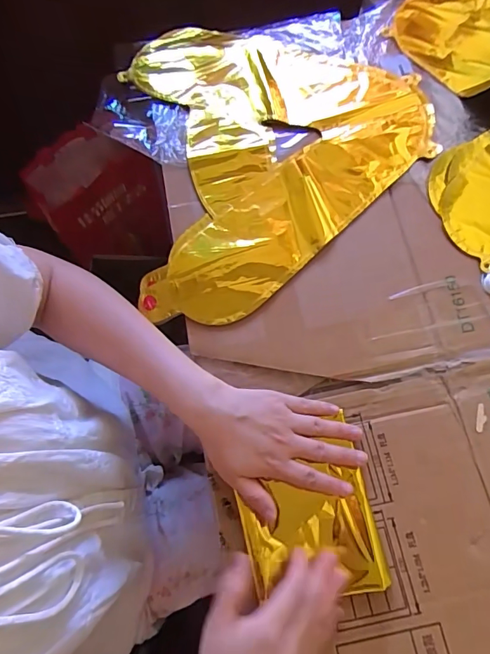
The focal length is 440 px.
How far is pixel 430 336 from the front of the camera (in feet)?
1.46

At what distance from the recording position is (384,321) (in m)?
0.45

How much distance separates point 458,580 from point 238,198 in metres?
0.43

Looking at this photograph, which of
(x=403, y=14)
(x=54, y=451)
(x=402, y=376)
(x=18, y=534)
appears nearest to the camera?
(x=18, y=534)

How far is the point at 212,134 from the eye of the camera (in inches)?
20.78

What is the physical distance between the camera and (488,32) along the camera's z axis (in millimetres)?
576

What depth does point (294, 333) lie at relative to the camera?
0.45 meters

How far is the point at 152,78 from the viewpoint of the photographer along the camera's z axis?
0.57 m

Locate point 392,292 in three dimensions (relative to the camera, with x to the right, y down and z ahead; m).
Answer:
(0.156, -0.037, 0.461)

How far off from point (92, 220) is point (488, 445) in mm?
916

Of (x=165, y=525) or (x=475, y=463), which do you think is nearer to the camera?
(x=475, y=463)

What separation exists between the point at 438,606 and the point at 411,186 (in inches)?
16.50

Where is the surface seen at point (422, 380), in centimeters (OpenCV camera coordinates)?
(17.6, 5.3, 43.2)

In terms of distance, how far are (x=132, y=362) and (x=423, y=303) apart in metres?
0.30

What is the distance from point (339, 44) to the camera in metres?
0.58

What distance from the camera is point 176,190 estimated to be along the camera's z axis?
507 millimetres

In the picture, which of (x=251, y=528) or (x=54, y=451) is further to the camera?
(x=251, y=528)

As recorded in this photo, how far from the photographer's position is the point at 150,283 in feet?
1.55

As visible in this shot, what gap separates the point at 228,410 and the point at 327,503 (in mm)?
125

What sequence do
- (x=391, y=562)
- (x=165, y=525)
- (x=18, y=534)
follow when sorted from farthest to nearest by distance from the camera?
1. (x=165, y=525)
2. (x=391, y=562)
3. (x=18, y=534)

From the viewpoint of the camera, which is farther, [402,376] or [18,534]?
[402,376]

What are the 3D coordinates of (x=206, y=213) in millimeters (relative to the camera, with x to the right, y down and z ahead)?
(-44, -129, 494)

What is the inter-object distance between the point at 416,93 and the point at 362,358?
0.35 metres
